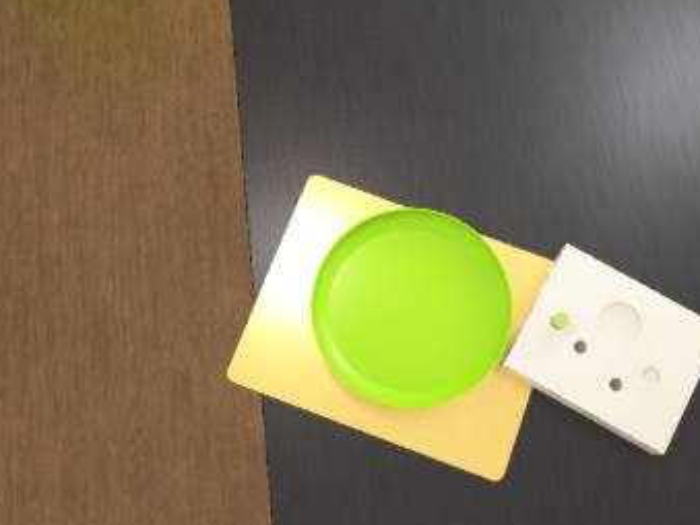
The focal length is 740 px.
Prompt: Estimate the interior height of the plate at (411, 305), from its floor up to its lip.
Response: 0.025 m.

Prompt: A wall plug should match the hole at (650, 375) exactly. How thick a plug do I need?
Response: 0.021 m.

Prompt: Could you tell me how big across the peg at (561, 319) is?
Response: 0.018 m.

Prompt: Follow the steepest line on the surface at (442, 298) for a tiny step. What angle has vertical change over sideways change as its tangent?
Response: 0 deg.

